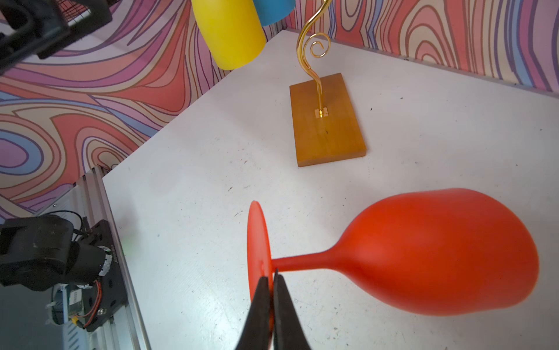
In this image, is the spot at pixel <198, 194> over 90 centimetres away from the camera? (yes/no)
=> No.
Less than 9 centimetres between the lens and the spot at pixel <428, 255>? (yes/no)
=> No.
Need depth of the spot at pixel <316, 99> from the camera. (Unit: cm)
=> 42.6 centimetres.
